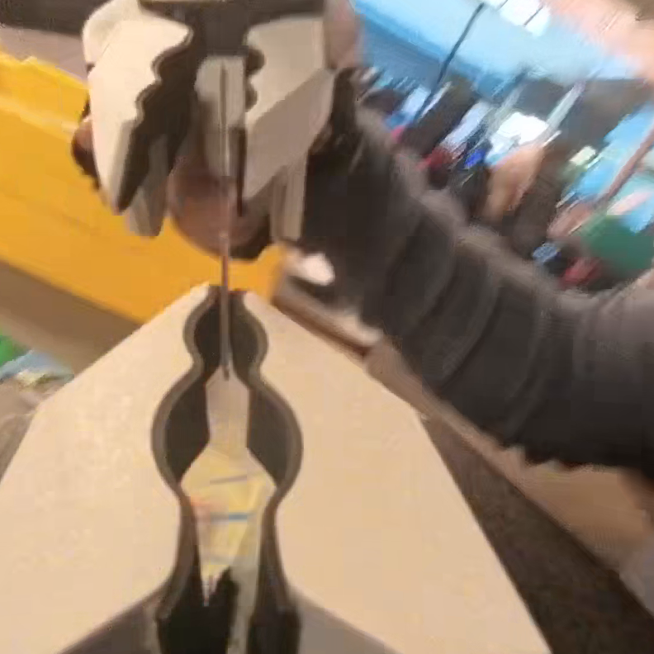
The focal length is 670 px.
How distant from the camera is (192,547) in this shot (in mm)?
73

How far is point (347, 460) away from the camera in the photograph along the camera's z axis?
0.292ft

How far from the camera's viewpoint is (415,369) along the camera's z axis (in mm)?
432

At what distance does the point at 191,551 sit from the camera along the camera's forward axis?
0.073 metres

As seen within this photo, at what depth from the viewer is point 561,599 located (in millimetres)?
74

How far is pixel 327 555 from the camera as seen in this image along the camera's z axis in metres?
0.075

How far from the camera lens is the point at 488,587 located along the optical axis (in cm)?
7.4

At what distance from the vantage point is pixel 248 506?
0.356 m
